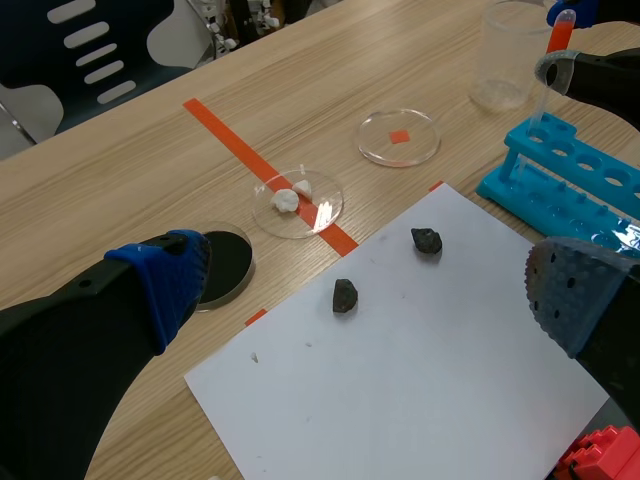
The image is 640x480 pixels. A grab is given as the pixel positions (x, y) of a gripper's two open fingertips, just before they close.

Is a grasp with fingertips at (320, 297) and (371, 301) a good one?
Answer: Yes

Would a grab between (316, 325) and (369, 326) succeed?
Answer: No

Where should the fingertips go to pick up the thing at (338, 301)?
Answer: [[322, 297], [369, 301]]

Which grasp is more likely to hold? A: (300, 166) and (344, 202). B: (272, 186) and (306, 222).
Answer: B

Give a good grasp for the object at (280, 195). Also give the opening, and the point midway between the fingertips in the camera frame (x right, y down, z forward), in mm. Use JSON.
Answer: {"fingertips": [[263, 189], [308, 222]], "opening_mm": 66, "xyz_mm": [-38, -41, 389]}

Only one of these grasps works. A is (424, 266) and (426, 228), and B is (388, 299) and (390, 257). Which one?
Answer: A

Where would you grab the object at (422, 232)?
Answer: [[427, 221], [429, 275]]

